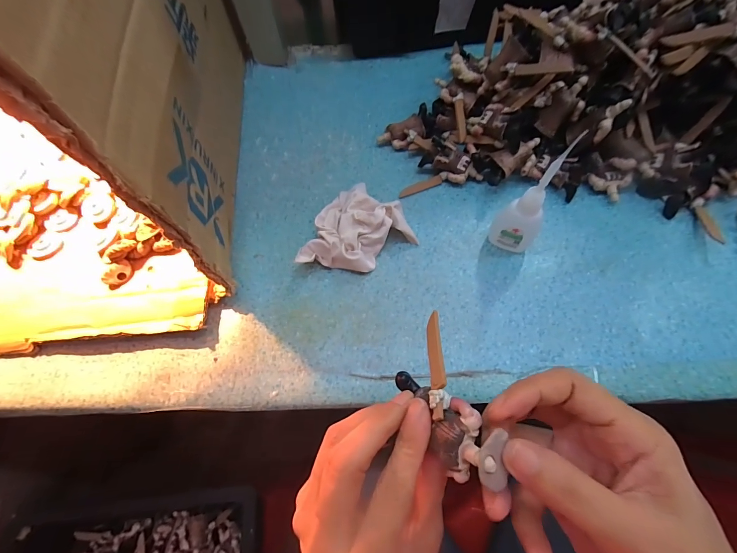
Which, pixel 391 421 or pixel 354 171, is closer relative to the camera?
pixel 391 421

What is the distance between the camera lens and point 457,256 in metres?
0.289

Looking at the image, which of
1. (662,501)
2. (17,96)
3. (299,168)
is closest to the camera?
(17,96)

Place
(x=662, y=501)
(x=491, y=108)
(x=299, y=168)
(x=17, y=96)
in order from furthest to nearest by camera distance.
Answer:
1. (x=299, y=168)
2. (x=491, y=108)
3. (x=662, y=501)
4. (x=17, y=96)

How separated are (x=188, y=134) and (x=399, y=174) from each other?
0.187 m

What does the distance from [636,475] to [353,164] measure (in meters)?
0.310

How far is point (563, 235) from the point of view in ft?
0.956

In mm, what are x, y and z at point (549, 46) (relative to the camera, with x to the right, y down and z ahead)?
(157, -199, 285)

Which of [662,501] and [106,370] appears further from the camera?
[106,370]

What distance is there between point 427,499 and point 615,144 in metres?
0.324

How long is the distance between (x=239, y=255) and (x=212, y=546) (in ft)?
1.378

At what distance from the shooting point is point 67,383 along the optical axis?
259 mm

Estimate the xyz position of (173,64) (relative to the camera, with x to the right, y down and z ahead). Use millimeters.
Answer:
(-133, -145, 224)

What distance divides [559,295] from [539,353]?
0.175 ft

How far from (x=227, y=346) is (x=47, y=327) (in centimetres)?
15.8

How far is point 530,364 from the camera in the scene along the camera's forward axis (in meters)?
0.248

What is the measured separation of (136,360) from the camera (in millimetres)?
265

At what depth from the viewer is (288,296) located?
0.281 metres

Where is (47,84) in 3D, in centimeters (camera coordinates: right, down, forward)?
(-11.2, -6.7, 11.5)

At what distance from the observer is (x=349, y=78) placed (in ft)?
1.289

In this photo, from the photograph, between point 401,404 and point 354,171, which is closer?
point 401,404

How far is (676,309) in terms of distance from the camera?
0.841 ft

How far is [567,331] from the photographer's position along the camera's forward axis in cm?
25.7
